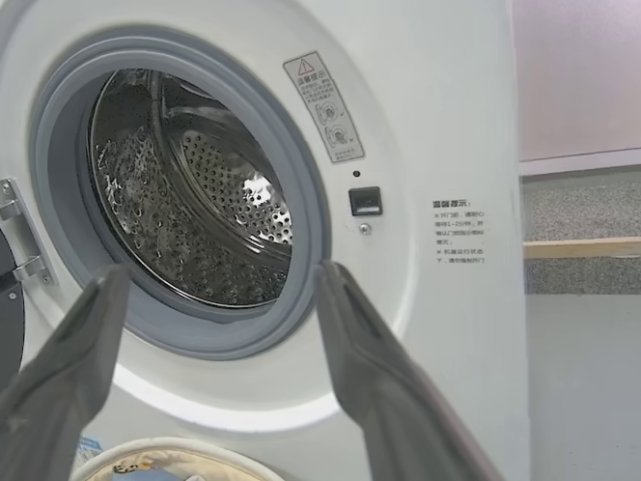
Give me the depth of the spot at pixel x=387, y=225.
14.1 inches
From the viewpoint of this shot, is the spot at pixel x=596, y=84 under 30 inches away? Return a boolean.
False
Compared with the spot at pixel x=399, y=275, is the spot at pixel x=96, y=135 closer to the camera? Return a boolean.
False
Can you tell how far the spot at pixel x=77, y=37 is from the camera?
14.2 inches
camera to the spot at pixel x=549, y=83 distance pls
42.5 inches
I'd like the distance from the camera to the spot at pixel x=179, y=195.
30.3 inches
